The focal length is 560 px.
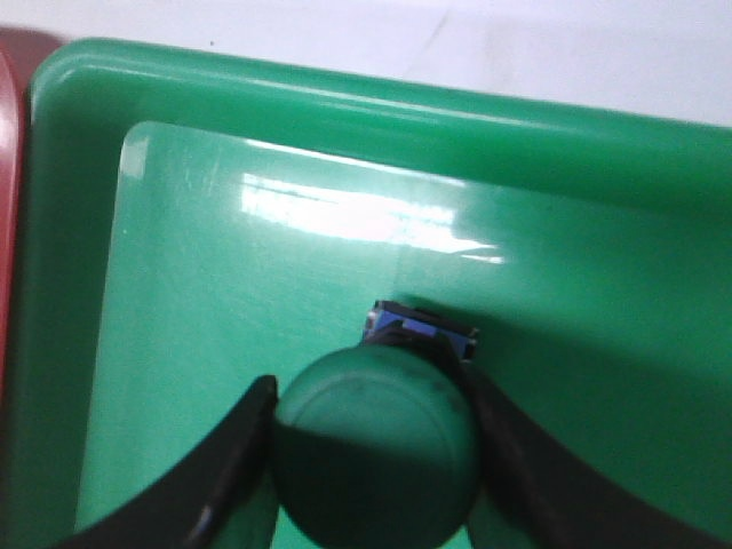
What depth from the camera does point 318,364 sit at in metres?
0.10

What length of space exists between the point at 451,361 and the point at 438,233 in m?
0.05

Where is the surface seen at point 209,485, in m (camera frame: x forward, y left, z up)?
(0.075, 0.020, -0.030)

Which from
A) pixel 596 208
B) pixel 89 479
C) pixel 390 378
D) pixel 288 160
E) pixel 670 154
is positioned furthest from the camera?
pixel 89 479

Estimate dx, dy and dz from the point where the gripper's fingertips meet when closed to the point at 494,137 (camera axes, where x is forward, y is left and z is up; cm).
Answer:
(2.7, -3.1, 6.3)

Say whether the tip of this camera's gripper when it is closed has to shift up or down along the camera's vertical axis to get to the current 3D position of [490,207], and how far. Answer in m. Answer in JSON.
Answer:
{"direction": "up", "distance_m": 0.048}

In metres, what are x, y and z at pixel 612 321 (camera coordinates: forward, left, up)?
(0.161, -0.071, -0.017)

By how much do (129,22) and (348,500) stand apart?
0.17 metres

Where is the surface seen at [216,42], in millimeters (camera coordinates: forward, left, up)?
(187, 48, 72)

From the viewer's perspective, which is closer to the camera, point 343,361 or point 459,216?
point 343,361

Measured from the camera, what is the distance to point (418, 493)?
98 millimetres

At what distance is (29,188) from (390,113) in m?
0.12

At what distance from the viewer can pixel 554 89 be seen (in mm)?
160

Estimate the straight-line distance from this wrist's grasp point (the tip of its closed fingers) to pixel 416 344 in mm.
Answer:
23

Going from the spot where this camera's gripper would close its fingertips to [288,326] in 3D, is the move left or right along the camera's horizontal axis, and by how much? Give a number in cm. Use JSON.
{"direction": "left", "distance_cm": 2.8}

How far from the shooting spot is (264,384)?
0.11m

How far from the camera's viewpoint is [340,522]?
0.333 ft

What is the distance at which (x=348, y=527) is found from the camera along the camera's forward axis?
0.10 m

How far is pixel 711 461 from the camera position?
156 mm

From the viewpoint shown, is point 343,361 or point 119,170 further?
point 119,170

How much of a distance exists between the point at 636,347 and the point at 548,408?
0.100ft

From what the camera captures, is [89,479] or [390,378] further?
[89,479]

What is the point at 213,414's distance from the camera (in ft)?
0.65

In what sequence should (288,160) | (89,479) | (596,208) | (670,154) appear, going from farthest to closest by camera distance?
(89,479) → (288,160) → (596,208) → (670,154)

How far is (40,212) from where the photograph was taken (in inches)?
7.13

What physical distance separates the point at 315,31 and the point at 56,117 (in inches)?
3.36

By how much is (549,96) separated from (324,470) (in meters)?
0.12
